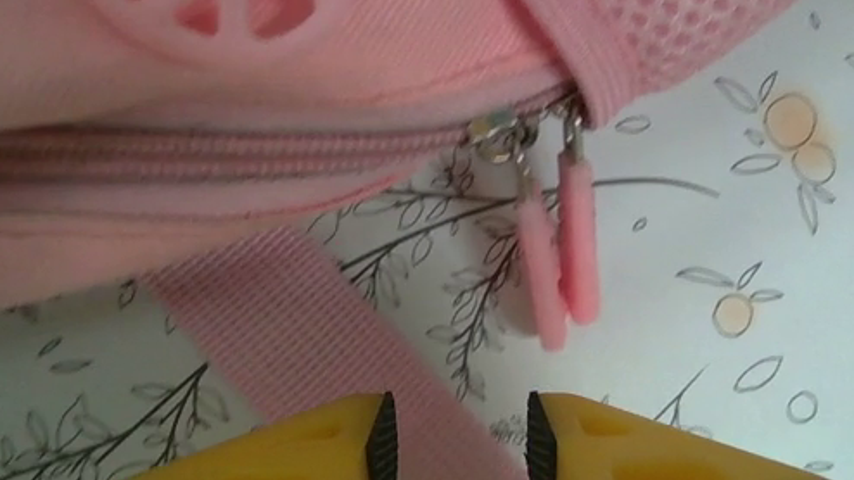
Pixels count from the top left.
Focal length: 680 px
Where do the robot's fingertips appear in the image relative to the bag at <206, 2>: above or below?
below
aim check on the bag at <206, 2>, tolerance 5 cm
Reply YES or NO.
NO
